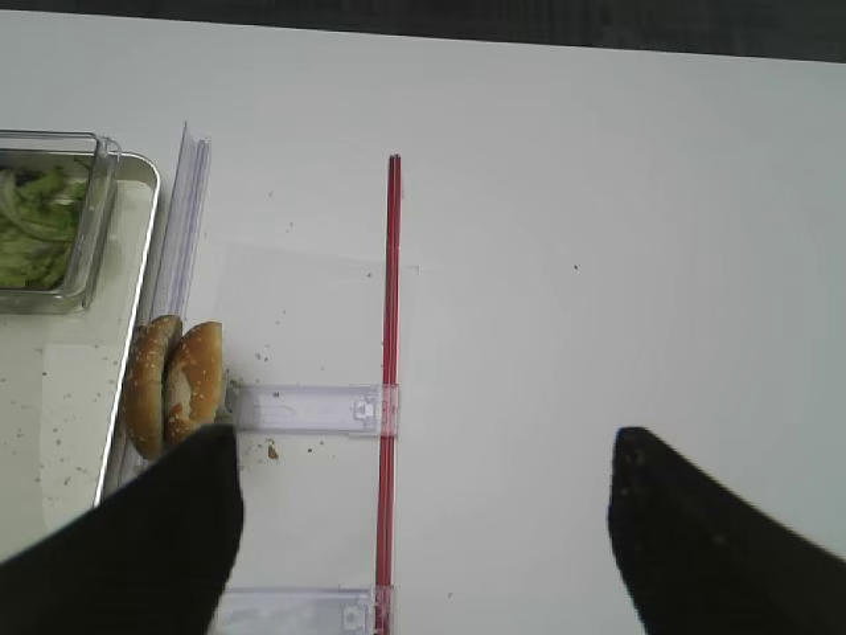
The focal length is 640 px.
Question: The bun halves at pixel [172, 384], relative to the gripper: left side or right side?
Answer: left

Question: how far ahead of the gripper tips is the bun halves at pixel [172, 384] along its axis
In cm, please.
Answer: 24.8 cm

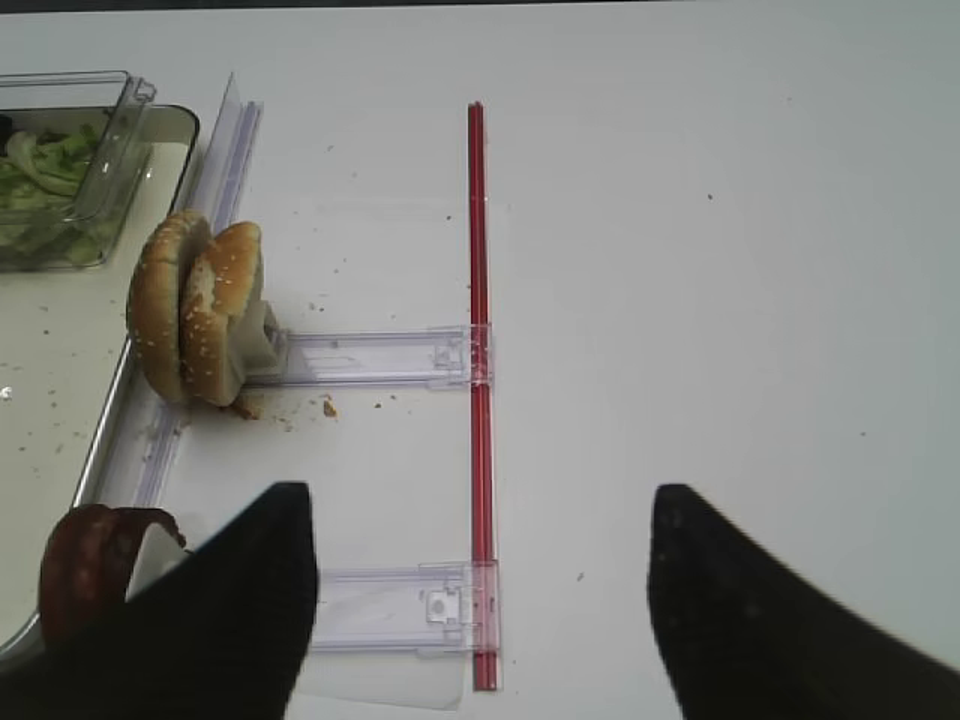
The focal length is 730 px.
Question: The tray at pixel [60, 452], relative to the gripper: left side or right side?
Answer: left

Question: how far ahead of the gripper tips is the red strip at pixel [477, 377] along its axis
In cm, please.
Answer: 26.5 cm

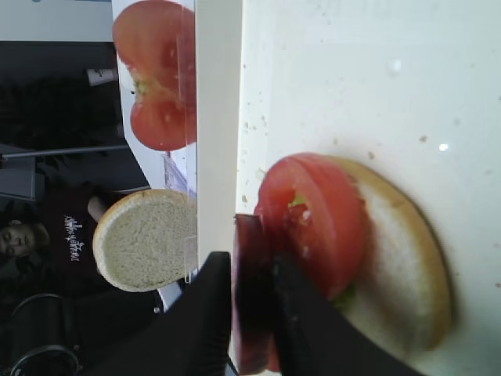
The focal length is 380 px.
Question: The red tomato slice at pixel [321, 219], relative to the gripper: left side or right side?
Answer: right

Question: how far ahead of the gripper tips is the red tomato slice at pixel [321, 219] along its axis
In cm, please.
Answer: 0.7 cm

